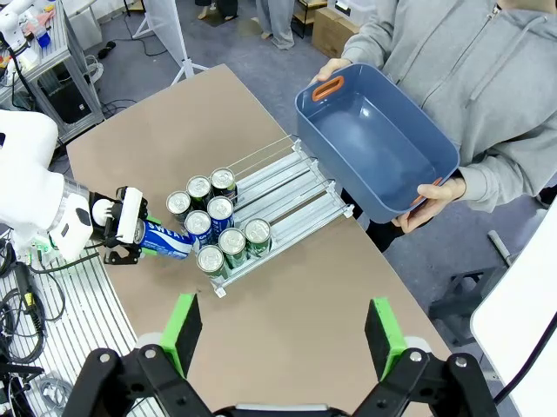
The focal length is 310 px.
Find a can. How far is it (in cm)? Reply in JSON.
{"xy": [232, 239], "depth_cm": 58.5}
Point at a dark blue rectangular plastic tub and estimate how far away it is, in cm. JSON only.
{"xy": [376, 141], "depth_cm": 60.4}
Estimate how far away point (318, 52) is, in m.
2.227
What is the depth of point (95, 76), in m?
2.012
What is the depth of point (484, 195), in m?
0.507
